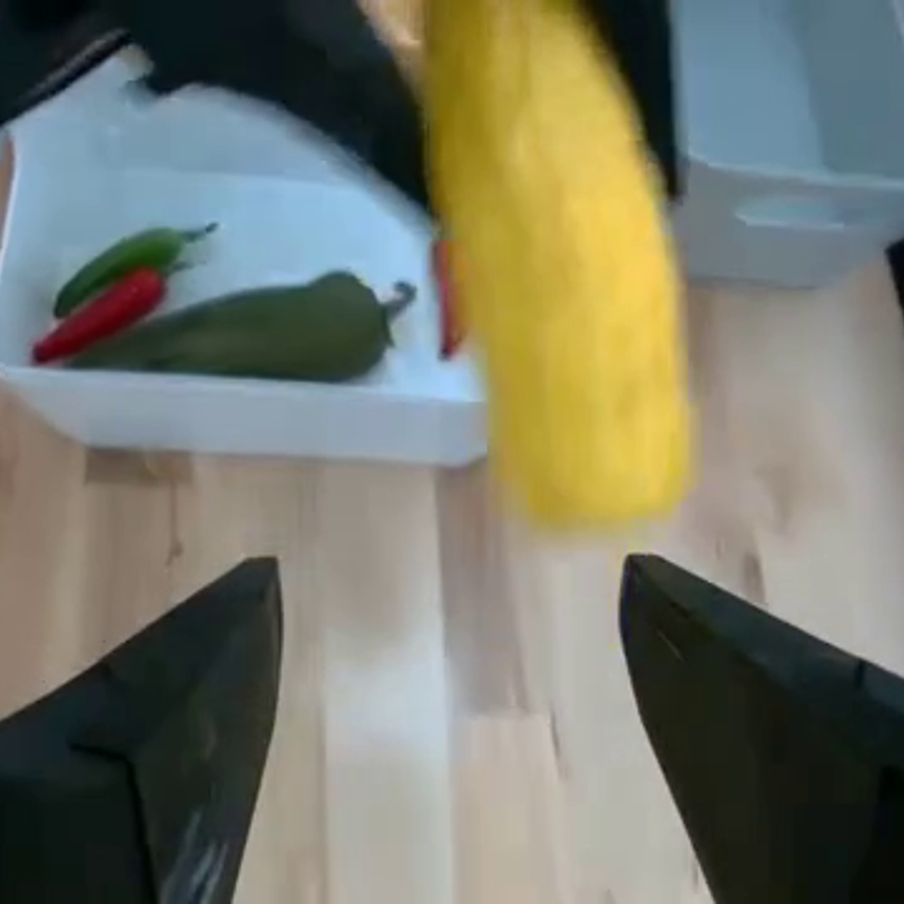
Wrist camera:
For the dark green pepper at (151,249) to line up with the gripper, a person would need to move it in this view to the right.
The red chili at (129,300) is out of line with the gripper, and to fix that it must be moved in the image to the right.
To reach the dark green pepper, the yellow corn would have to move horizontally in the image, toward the left.
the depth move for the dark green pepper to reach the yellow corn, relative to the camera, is closer
